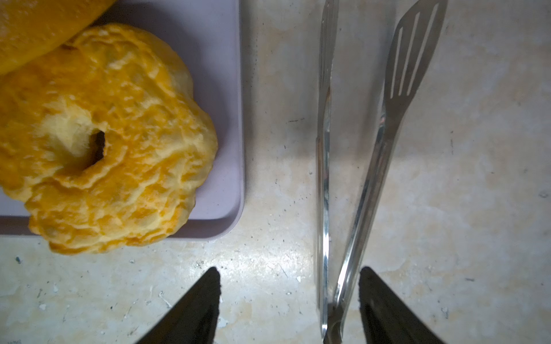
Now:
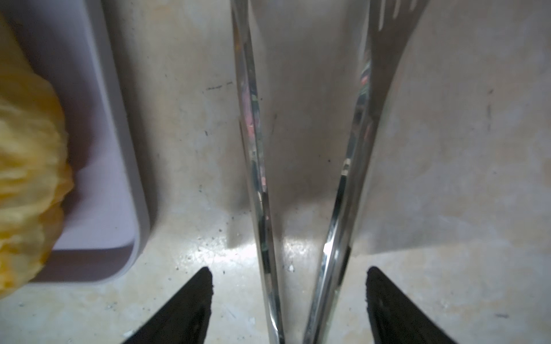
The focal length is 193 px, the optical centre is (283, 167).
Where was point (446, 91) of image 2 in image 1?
[427, 130]
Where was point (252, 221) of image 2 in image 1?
[307, 205]
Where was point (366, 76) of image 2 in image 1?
[382, 120]
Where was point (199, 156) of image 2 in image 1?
[278, 161]
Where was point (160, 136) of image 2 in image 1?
[256, 147]
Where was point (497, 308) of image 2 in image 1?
[466, 273]
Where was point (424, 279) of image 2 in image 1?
[417, 250]
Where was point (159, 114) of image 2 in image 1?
[258, 134]
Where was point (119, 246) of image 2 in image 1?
[217, 218]
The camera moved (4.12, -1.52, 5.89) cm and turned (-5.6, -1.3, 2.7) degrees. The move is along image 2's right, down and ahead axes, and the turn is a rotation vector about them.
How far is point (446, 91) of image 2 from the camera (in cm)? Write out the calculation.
In image 1: (427, 130)
Lens distortion: small
Corrected for the turn = (427, 130) rotated by (5.6, 1.3, -2.7) degrees = (435, 102)
Disparity in x = 435 - 446 = -11 px
Pixels from centre = 435 - 283 = 152 px
Depth = (focal length * move right - pixels from centre * move ahead) / disparity = (193 * 4.12 - 152 * 5.89) / (-11) = (795.16 - 895.28) / (-11) = -100.12 / (-11) = 9.1 cm
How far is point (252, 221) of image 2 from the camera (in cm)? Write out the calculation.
In image 1: (307, 205)
Lens distortion: small
Corrected for the turn = (307, 205) rotated by (5.6, 1.3, -2.7) degrees = (312, 185)
Disparity in x = 312 - 252 = 60 px
Pixels from centre = 312 - 283 = 29 px
Depth = (focal length * move right - pixels from centre * move ahead) / disparity = (193 * 4.12 - 29 * 5.89) / 60 = (795.16 - 170.81) / 60 = 624.35 / 60 = 10.4 cm
